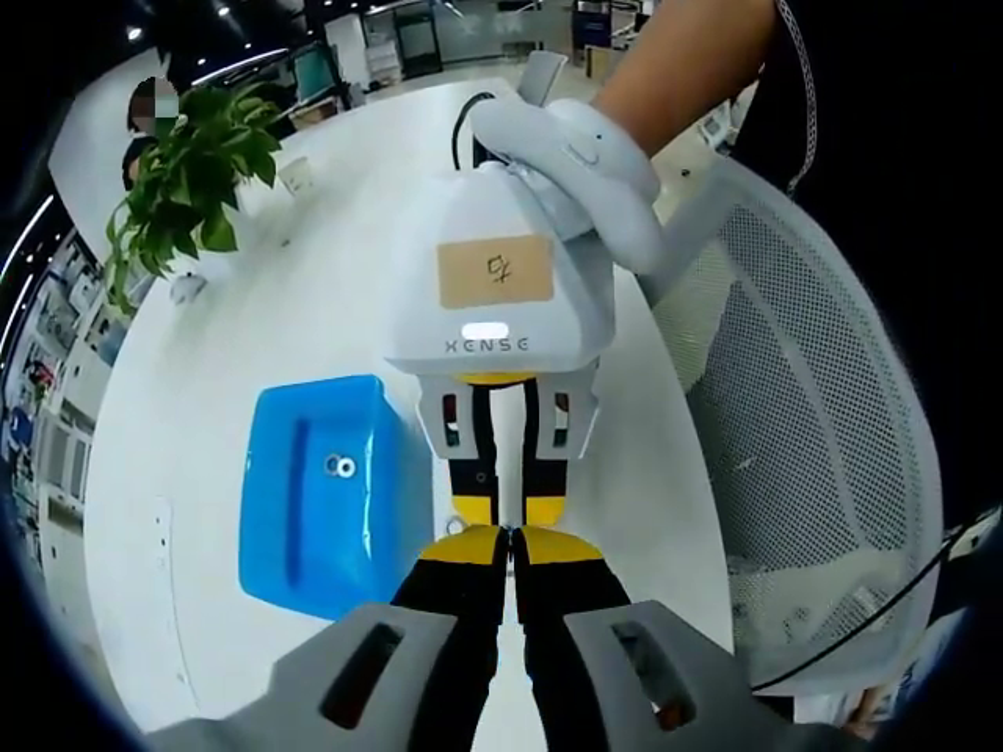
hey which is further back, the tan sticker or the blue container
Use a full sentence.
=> When the tan sticker and the blue container are compared by camera distance, the farther is the blue container.
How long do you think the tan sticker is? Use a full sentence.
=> Based on the photo, the length of the tan sticker is estimated at 2.5 cm.
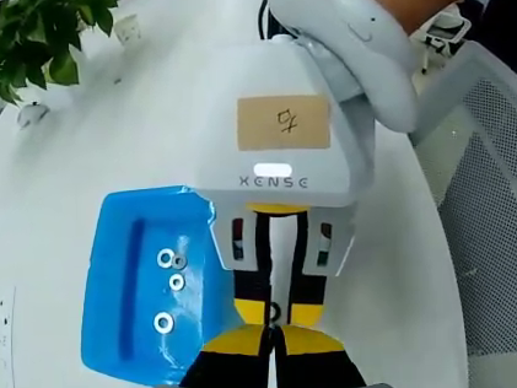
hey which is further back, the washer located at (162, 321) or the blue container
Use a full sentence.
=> When the washer located at (162, 321) and the blue container are compared by camera distance, the farther is the blue container.
